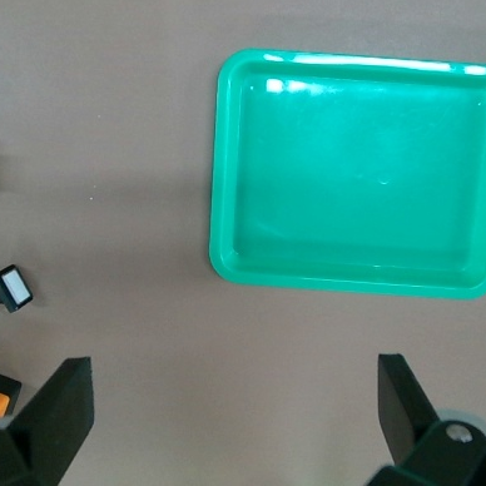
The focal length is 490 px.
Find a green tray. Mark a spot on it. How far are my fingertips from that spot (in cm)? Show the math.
Where the fingertips would meet: at (235, 363), depth ≈ 16.4 cm
Green tray: at (366, 169), depth ≈ 56.0 cm
Ahead = object depth - fingertip depth = 56.0 - 16.4 = 39.6 cm
Right of the fingertips ≈ 12.5 cm
Down from the fingertips ≈ -8.0 cm
Straight-line distance = √(ahead² + right² + down²) = √(39.6² + 12.5² + (-8.0)²) = 42.3 cm
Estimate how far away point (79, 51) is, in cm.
55.0
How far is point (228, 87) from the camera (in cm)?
52.6
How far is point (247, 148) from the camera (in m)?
0.560
